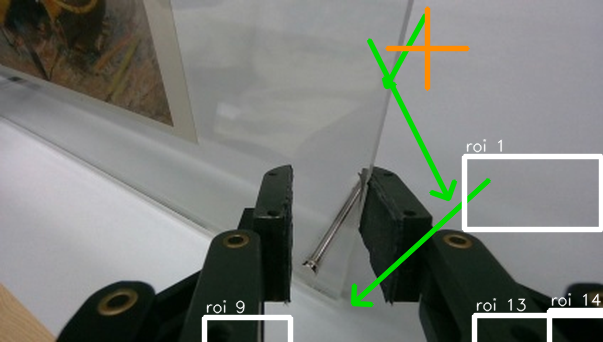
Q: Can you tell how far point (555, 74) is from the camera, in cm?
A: 20.6 cm.
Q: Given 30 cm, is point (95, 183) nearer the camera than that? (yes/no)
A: Yes.
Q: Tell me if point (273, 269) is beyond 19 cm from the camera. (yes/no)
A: No.
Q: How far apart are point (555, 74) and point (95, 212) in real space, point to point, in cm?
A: 30.7 cm.
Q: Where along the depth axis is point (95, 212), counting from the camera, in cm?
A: 18.0 cm.
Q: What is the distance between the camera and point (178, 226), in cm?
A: 16.8 cm.
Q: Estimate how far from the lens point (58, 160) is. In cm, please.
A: 21.2 cm.
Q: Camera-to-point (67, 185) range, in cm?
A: 19.6 cm.
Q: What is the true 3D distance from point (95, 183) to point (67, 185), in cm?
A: 1.9 cm.
